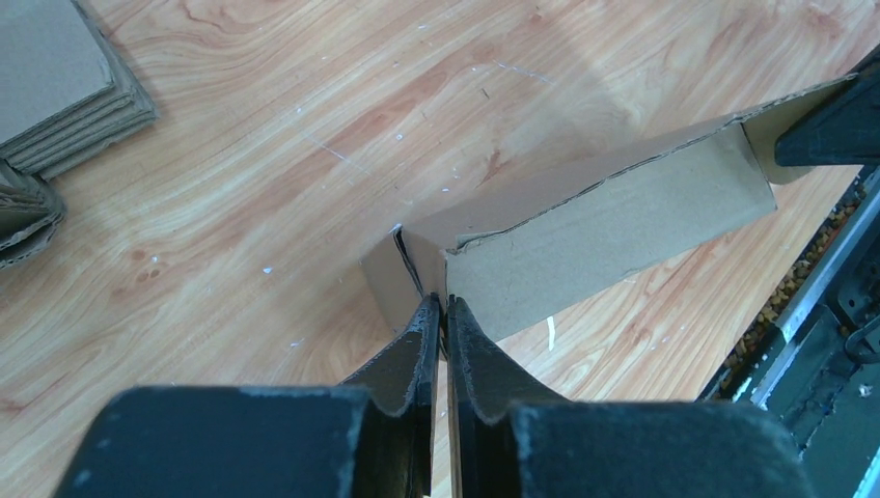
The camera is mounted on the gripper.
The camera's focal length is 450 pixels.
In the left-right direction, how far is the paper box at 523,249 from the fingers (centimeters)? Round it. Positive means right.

3

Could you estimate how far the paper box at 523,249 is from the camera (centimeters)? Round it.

17

